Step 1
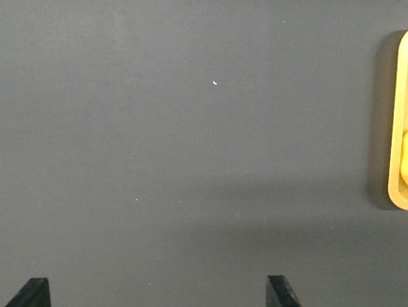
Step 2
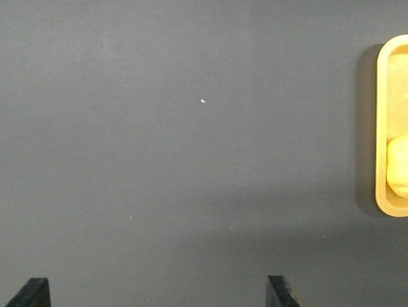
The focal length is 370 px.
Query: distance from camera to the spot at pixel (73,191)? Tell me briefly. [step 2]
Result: The spot at pixel (73,191) has a depth from the camera of 0.577 m.
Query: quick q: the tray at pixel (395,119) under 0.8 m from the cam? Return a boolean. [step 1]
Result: true
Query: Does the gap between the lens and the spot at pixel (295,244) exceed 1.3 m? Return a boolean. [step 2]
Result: false
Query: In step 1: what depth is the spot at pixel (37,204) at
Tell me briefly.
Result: In camera coordinates, the spot at pixel (37,204) has a depth of 0.577 m.
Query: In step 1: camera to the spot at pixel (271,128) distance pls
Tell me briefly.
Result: The spot at pixel (271,128) is at a depth of 0.562 m.
